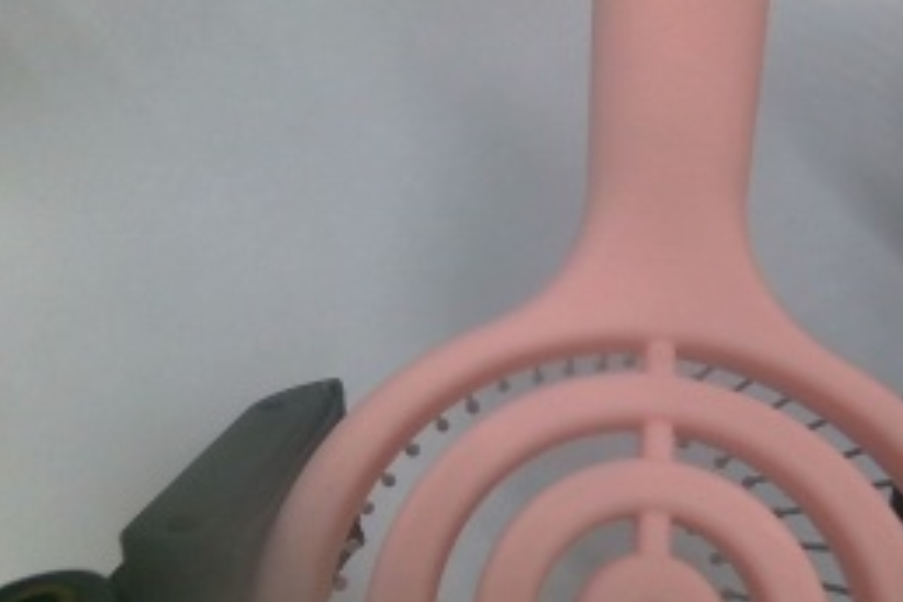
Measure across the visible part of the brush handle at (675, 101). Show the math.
Real span ≈ 1.7 cm
Endpoints: (594, 98), (755, 104)
Span in the image = √((755 − 594)² + (104 − 98)²) = 161 px
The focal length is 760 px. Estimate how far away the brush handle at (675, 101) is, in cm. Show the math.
Distance from the camera = focal length × real span / span in the image = 760 × 1.7 / 161 = 8.0 cm
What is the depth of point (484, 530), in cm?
16.7
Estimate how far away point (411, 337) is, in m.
0.19
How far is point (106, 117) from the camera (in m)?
0.21
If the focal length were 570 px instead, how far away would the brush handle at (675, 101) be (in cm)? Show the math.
Distance from the camera = focal length × real span / span in the image = 570 × 1.7 / 161 = 6.0 cm
